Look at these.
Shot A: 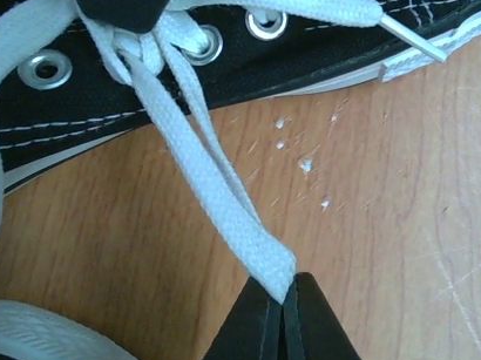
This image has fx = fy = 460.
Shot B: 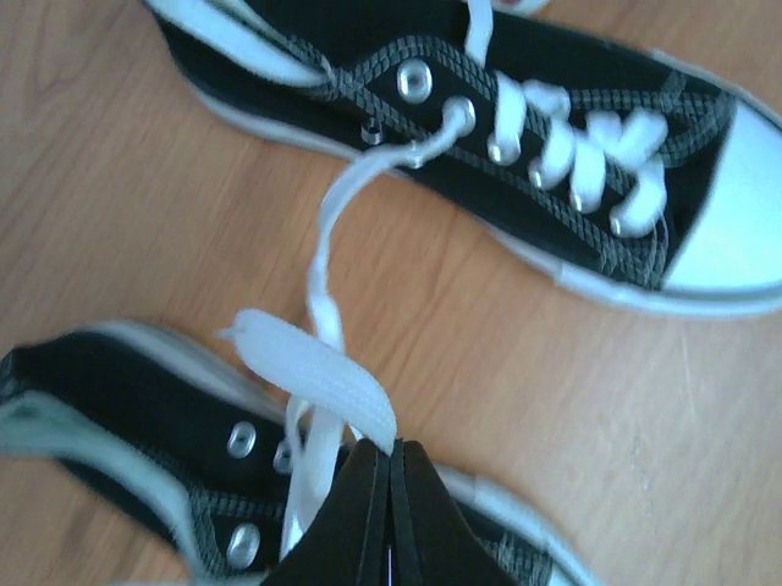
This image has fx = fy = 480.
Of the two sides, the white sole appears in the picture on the left.
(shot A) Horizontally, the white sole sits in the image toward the left.
